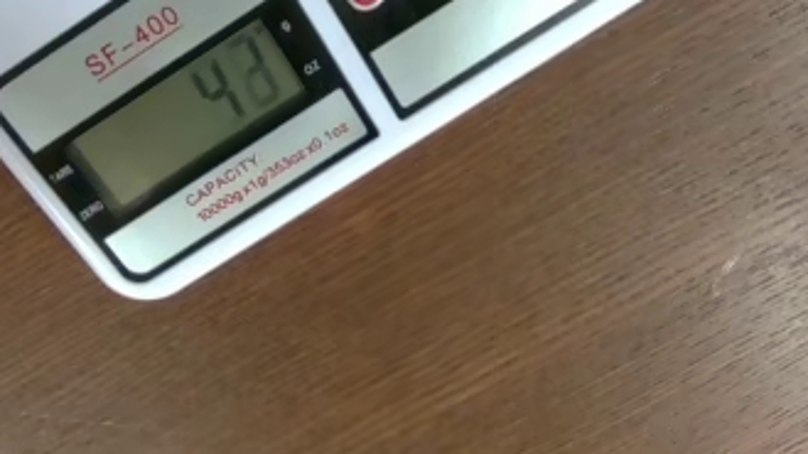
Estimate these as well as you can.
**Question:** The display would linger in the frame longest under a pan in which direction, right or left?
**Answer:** Left.

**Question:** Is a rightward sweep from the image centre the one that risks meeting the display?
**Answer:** No.

